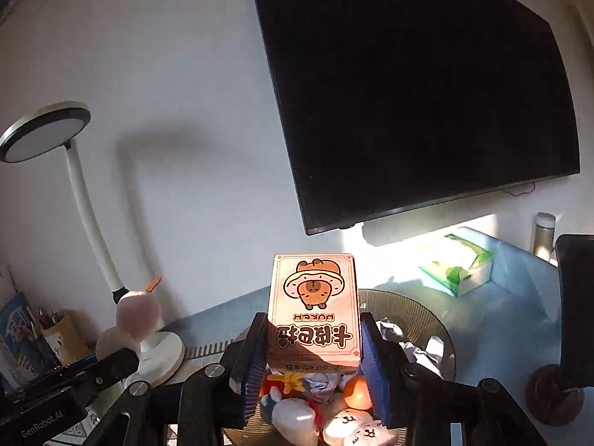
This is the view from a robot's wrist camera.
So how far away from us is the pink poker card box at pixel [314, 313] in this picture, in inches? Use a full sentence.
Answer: The pink poker card box at pixel [314, 313] sits 4.4 in from the camera.
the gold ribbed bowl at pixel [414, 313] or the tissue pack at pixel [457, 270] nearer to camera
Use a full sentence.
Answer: Comparing the gold ribbed bowl at pixel [414, 313] with the tissue pack at pixel [457, 270], the nearer to the camera is the gold ribbed bowl.
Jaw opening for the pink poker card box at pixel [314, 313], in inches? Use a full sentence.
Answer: To grasp the pink poker card box at pixel [314, 313], the gripper must open about 1.6 in.
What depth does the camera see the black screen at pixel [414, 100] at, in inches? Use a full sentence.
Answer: From where the picture was taken, the black screen at pixel [414, 100] is about 13.4 in away.
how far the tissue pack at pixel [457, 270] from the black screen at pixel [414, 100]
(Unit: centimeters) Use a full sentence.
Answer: distance from the tissue pack at pixel [457, 270] to the black screen at pixel [414, 100] is roughly 29.3 cm
